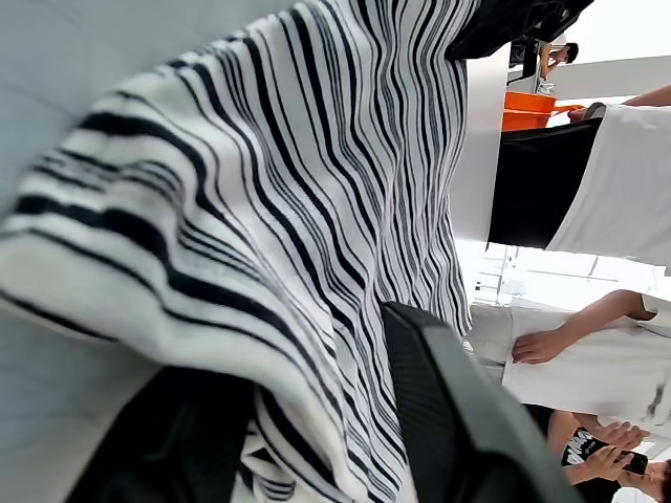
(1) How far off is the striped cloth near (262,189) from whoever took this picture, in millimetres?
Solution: It's roughly 81 mm from the lens.
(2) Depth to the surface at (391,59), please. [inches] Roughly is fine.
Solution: About 5 in from the camera.
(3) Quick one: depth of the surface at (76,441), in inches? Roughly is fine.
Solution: Maybe 3 in.
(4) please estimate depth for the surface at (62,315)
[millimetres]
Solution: About 61 mm from the camera.
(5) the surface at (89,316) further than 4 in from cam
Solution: no
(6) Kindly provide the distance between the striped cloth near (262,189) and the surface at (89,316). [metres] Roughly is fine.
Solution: 0.05 m
